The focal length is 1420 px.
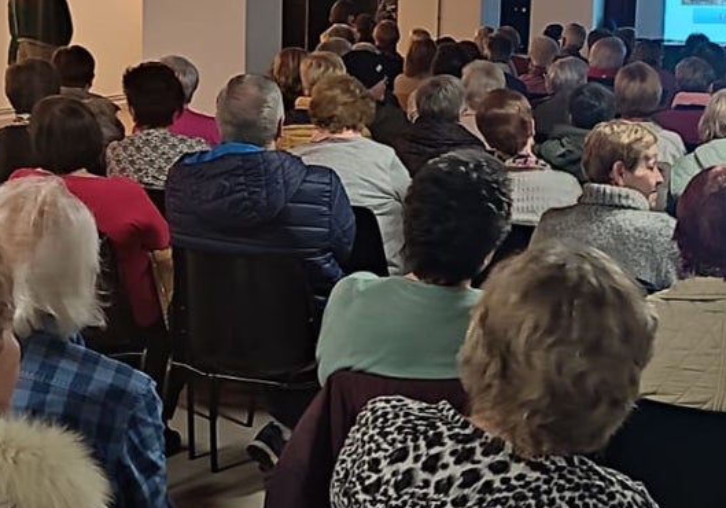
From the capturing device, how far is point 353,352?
8.78 ft

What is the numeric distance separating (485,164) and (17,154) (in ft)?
9.10

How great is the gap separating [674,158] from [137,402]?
12.5 feet

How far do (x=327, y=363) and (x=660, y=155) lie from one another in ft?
10.0

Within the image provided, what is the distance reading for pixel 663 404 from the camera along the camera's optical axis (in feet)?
8.40

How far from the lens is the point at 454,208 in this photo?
2.80 m

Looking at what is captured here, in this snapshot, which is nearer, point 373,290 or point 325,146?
point 373,290

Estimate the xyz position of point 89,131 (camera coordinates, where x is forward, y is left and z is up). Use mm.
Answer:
(3949, 768, 345)

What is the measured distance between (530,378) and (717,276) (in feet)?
3.57

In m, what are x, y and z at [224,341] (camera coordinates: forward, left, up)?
(4.01, 0.39, -0.25)

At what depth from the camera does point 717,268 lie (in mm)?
2819

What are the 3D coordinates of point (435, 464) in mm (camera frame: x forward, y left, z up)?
(1844, -90, -267)

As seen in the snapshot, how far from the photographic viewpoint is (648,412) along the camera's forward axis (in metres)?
2.56

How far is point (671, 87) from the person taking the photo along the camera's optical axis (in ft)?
33.4

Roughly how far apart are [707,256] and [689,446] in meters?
0.43

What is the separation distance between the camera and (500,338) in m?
1.90

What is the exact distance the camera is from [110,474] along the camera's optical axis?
7.15 ft

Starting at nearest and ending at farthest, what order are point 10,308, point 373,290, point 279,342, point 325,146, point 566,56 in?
point 10,308
point 373,290
point 279,342
point 325,146
point 566,56

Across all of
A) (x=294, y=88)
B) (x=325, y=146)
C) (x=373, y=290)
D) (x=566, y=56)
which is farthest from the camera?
(x=566, y=56)

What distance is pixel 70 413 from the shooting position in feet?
7.12

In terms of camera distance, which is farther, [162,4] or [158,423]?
[162,4]

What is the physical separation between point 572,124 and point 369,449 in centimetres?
416
